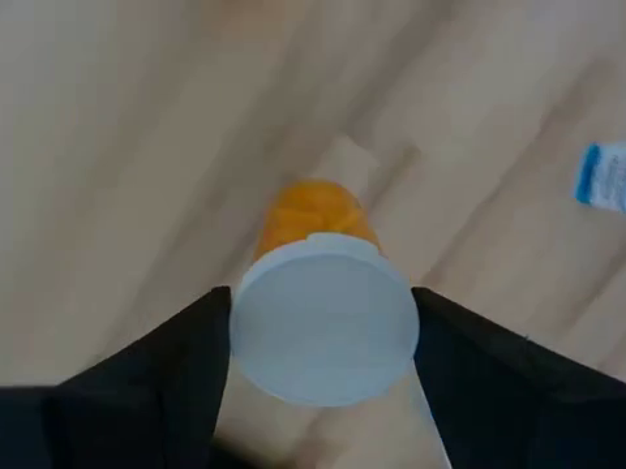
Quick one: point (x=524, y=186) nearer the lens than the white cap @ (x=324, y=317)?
No.
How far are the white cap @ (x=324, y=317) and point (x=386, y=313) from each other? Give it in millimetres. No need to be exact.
14 millimeters.
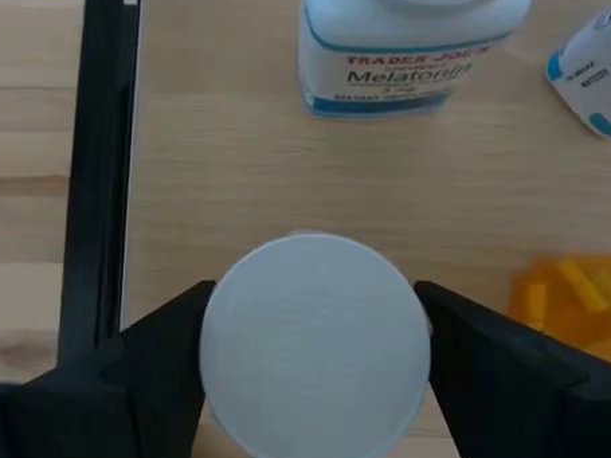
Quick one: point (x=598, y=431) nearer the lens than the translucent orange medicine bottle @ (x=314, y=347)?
Yes.
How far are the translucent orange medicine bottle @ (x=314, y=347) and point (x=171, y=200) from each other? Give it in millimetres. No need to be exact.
85 millimeters.
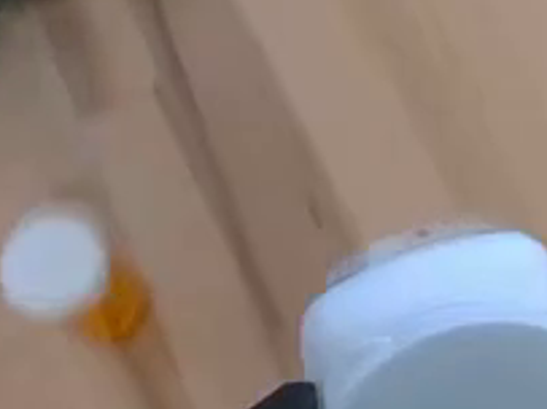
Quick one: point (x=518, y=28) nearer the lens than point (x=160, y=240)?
Yes.
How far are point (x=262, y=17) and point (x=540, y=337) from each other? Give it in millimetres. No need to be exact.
243 millimeters.
